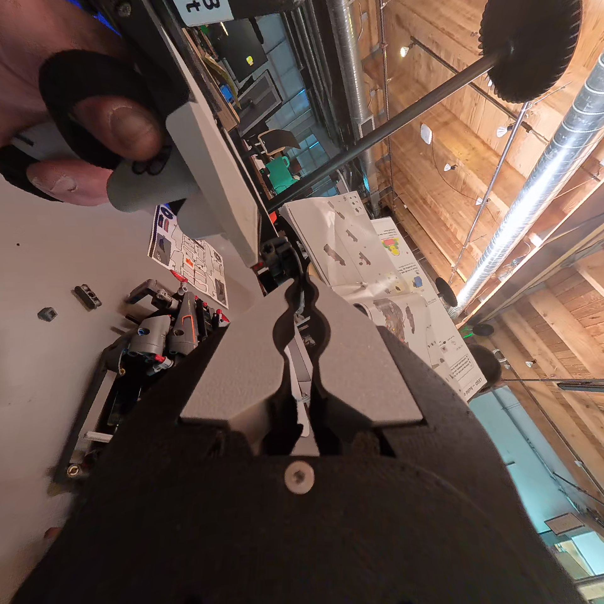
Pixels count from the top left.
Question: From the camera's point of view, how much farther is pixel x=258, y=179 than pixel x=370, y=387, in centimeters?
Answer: Pixel x=258, y=179 is farther by 244.7 cm.

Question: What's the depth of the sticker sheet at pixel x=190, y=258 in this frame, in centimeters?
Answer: I'd say 42.9 cm.

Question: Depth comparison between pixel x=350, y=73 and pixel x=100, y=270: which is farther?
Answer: Pixel x=350, y=73.

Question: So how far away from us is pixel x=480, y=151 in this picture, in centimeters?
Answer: It's roughly 346.7 cm from the lens.

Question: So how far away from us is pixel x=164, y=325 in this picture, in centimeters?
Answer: Estimated at 23.7 cm.

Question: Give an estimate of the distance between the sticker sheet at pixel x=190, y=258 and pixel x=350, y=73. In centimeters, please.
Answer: 550.5 cm

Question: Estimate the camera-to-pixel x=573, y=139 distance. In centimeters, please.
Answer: The camera is 164.9 cm from pixel x=573, y=139.

